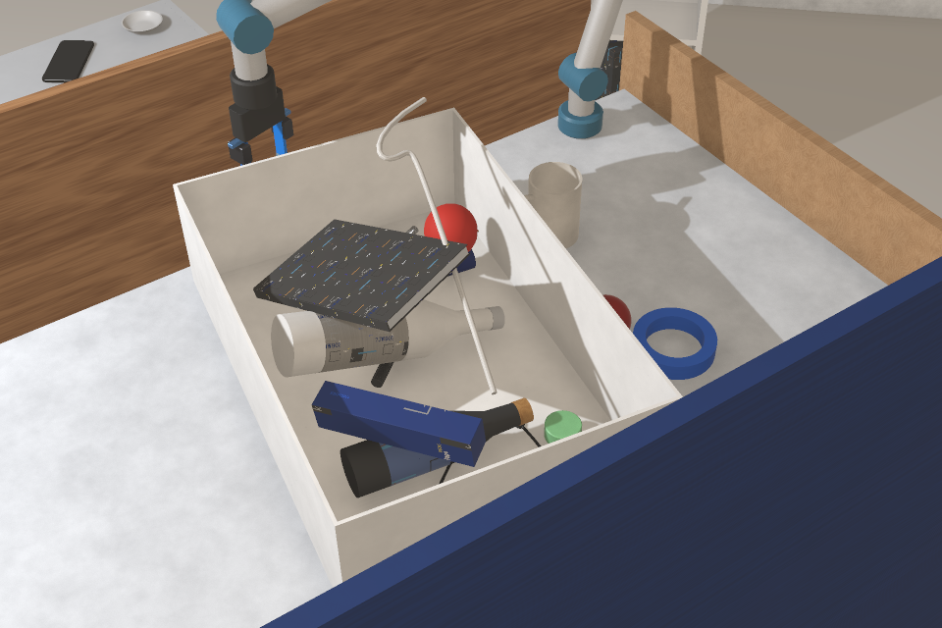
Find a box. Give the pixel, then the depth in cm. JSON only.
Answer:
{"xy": [399, 423], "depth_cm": 141.7}

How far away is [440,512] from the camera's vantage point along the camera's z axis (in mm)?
1306

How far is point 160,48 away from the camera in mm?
2777

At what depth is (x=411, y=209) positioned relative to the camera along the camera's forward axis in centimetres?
183.9

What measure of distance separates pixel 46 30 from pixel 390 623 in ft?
11.709

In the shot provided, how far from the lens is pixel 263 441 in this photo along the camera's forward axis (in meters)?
1.546

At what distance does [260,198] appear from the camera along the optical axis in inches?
67.24

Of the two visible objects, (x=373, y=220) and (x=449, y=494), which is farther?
(x=373, y=220)

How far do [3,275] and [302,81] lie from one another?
50.5 cm

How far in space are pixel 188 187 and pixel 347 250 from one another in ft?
0.779

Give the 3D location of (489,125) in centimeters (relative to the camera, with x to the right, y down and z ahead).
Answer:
(3.1, -31.9, 213.6)

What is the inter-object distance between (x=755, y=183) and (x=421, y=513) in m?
0.865

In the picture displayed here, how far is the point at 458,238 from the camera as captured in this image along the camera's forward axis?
168.1 cm

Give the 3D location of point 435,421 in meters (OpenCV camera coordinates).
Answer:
(-0.040, 0.120, 1.414)

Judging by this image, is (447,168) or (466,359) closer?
(466,359)

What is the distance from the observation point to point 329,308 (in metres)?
1.490

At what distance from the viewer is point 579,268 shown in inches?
59.61

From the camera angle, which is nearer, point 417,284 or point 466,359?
point 417,284
